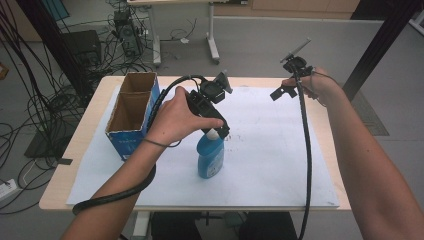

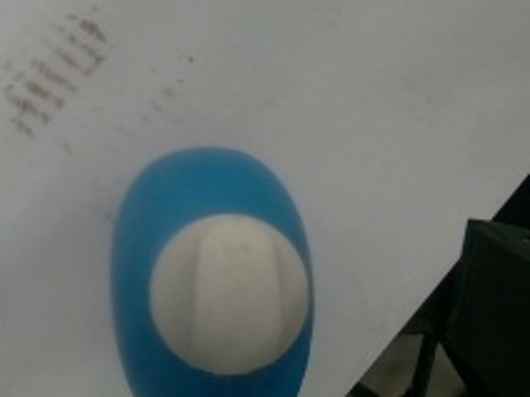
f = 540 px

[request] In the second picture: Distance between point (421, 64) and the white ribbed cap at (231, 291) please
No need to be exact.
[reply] 27 centimetres
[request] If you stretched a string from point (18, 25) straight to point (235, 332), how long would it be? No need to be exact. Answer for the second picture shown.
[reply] 25 centimetres
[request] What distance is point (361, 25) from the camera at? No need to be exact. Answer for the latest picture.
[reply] 33 centimetres
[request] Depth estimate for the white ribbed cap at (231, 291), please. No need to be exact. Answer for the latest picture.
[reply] 10 centimetres
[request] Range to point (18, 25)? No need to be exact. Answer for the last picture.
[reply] 28 centimetres
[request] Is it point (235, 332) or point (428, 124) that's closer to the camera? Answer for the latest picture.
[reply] point (235, 332)
